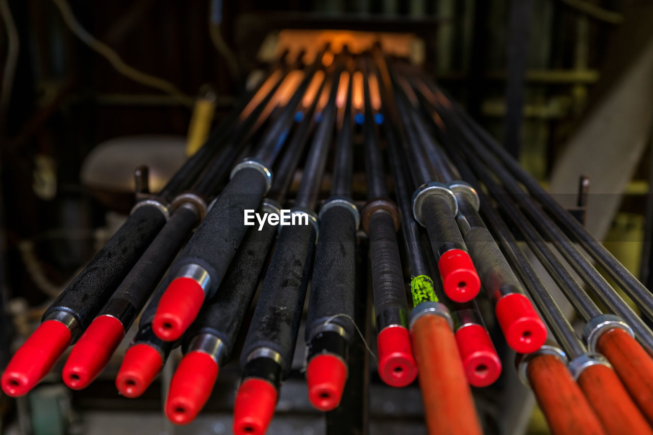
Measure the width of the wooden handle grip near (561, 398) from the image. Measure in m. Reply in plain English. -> For the wooden handle grip near (561, 398), the width is 0.030 m.
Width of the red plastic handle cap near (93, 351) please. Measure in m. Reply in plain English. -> Edge to edge, the red plastic handle cap near (93, 351) spans 0.027 m.
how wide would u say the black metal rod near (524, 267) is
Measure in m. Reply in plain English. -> The true width of the black metal rod near (524, 267) is 0.012 m.
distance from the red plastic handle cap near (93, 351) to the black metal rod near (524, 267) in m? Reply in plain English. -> The 3D distance between the red plastic handle cap near (93, 351) and the black metal rod near (524, 267) comes to 0.368 m.
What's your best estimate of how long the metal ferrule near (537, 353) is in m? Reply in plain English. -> The longest side of the metal ferrule near (537, 353) is approximately 0.037 m.
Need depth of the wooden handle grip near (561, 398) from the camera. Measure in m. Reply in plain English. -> The range from the camera to the wooden handle grip near (561, 398) is 0.477 m.
